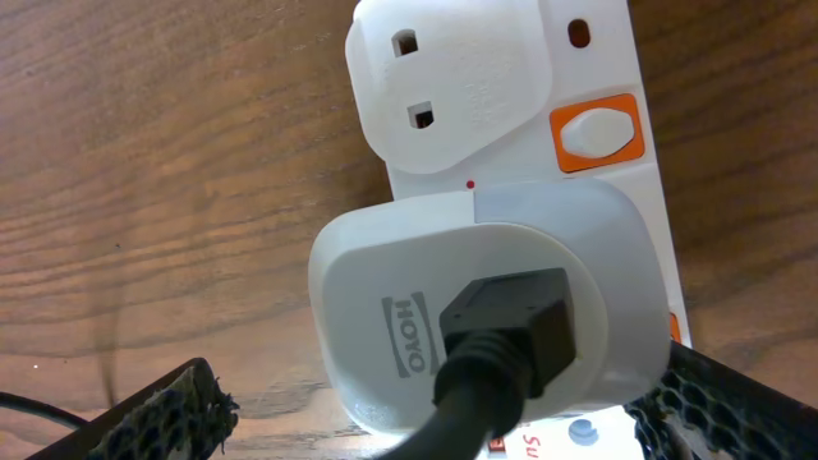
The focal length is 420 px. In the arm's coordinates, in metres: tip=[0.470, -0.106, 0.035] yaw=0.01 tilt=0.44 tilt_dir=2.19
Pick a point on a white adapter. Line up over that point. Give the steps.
White adapter: pixel (384, 274)
Spot straight below the gripper: (404, 379)
Gap right in the image ≈ -0.001 m
Gap up in the image ≈ 0.027 m
Image right, in the arm's axes = (cos(yaw), sin(yaw)) = (cos(0.01), sin(0.01)) = (1.000, 0.010)
Image up, in the arm's axes = (-sin(yaw), cos(yaw)) = (-0.010, 1.000)
Move = gap right × image right + gap up × image up = -0.001 × (1.000, 0.010) + 0.027 × (-0.010, 1.000) = (-0.001, 0.027) m
Target = tip + move = (0.470, -0.106) + (-0.001, 0.027) = (0.469, -0.079) m
Length of the move = √((-0.001)² + 0.027²) = 0.027 m
Lined up to begin with (within 0.02 m)? 0.027 ≥ 0.02, so no
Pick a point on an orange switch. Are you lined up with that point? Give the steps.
Orange switch: pixel (594, 134)
Spot straight below the gripper: (404, 379)
Gap right in the image ≈ 0.042 m
Gap up in the image ≈ 0.057 m
Image right, in the arm's axes = (cos(yaw), sin(yaw)) = (cos(0.01), sin(0.01)) = (1.000, 0.010)
Image up, in the arm's axes = (-sin(yaw), cos(yaw)) = (-0.010, 1.000)
Move = gap right × image right + gap up × image up = 0.042 × (1.000, 0.010) + 0.057 × (-0.010, 1.000) = (0.041, 0.057) m
Target = tip + move = (0.470, -0.106) + (0.041, 0.057) = (0.511, -0.049) m
Length of the move = √(0.041² + 0.057²) = 0.070 m
Lined up (within 0.02 m)? 0.070 ≥ 0.02, so no
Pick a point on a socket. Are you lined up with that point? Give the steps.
Socket: pixel (601, 45)
Spot straight below the gripper: (404, 379)
Gap right in the image ≈ 0.042 m
Gap up in the image ≈ 0.078 m
Image right, in the arm's axes = (cos(yaw), sin(yaw)) = (cos(0.01), sin(0.01)) = (1.000, 0.010)
Image up, in the arm's axes = (-sin(yaw), cos(yaw)) = (-0.010, 1.000)
Move = gap right × image right + gap up × image up = 0.042 × (1.000, 0.010) + 0.078 × (-0.010, 1.000) = (0.041, 0.078) m
Target = tip + move = (0.470, -0.106) + (0.041, 0.078) = (0.511, -0.028) m
Length of the move = √(0.041² + 0.078²) = 0.088 m
Lined up (within 0.02 m)? 0.088 ≥ 0.02, so no
